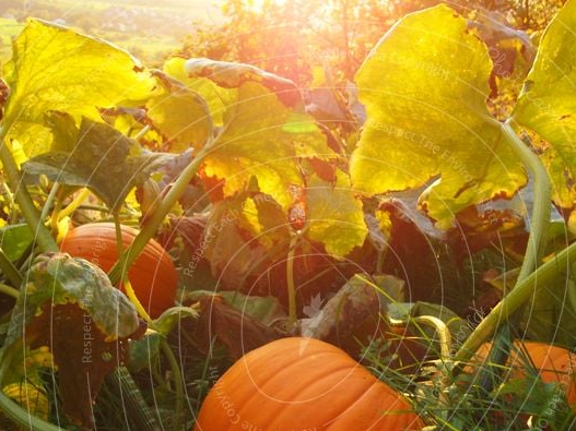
- the wilted brown leaf at 77,355 / the pumpkin leaf at 72,327 distance: 4 centimeters
- distance from the point at 237,227 to the point at 241,127: 26 centimeters
- distance between the point at 498,171 and the large yellow-green leaf at 66,80: 68 centimeters
- distance from camera to the large yellow-green leaf at 66,80: 181 centimeters
- the point at 498,171 or the pumpkin leaf at 72,327 farther away: the point at 498,171
